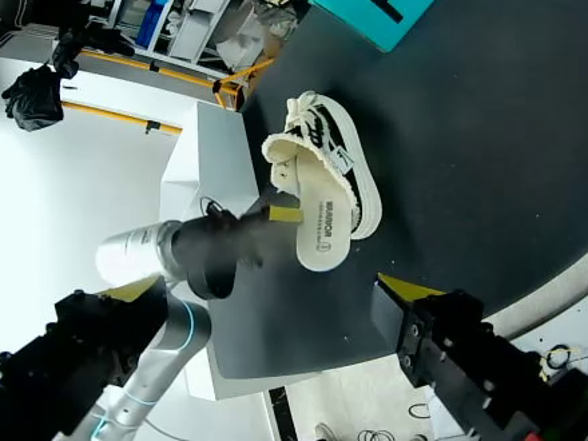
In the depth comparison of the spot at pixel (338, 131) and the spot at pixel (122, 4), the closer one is the spot at pixel (338, 131).
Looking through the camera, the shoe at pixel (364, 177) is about 36.0 cm away.
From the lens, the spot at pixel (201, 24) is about 178.3 cm away.
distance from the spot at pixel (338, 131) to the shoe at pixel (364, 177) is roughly 7.9 cm
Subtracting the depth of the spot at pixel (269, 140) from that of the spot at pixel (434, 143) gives -5.3 cm.
